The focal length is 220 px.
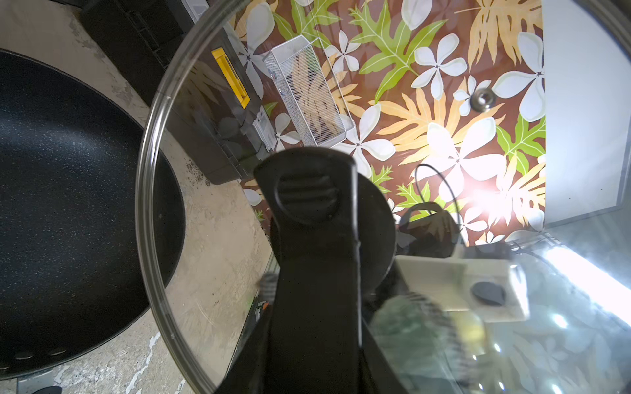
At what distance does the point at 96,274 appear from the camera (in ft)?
1.014

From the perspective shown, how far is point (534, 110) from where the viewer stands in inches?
24.72

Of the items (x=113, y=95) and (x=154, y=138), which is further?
(x=113, y=95)

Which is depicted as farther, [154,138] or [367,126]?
[367,126]

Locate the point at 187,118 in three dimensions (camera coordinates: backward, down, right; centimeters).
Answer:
(-50.3, -15.9, -28.6)

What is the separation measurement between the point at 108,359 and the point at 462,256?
0.449 meters

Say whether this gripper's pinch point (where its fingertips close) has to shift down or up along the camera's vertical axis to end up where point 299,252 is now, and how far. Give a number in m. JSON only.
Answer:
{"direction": "up", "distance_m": 0.029}

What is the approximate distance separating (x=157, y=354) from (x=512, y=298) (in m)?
0.478

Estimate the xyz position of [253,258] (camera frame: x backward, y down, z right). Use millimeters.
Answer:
(-701, 194, -189)

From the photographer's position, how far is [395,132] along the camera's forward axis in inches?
27.02

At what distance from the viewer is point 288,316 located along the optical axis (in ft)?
0.251

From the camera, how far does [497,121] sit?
64.7 cm

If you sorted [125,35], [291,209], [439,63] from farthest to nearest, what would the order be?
[439,63] > [125,35] > [291,209]

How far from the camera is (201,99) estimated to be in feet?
1.574

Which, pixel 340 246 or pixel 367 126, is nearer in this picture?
pixel 340 246

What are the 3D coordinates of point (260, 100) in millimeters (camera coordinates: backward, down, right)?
(-640, -252, -153)

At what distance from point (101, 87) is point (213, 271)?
1.333ft

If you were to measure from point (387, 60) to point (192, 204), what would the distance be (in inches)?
24.81

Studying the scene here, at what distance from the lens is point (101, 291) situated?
0.303 metres

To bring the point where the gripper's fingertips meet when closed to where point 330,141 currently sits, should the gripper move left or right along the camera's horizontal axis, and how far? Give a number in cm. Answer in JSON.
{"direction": "right", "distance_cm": 5.5}

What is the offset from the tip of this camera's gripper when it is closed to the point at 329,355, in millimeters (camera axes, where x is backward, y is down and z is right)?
(26, -3, 5)

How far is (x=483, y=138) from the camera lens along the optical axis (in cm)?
66.7

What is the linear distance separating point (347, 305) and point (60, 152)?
0.444 metres

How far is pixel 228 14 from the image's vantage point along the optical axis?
0.486 feet

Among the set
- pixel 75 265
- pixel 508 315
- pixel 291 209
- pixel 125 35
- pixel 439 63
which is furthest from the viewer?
pixel 439 63

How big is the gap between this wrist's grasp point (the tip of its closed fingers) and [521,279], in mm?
151

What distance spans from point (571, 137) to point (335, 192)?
946 millimetres
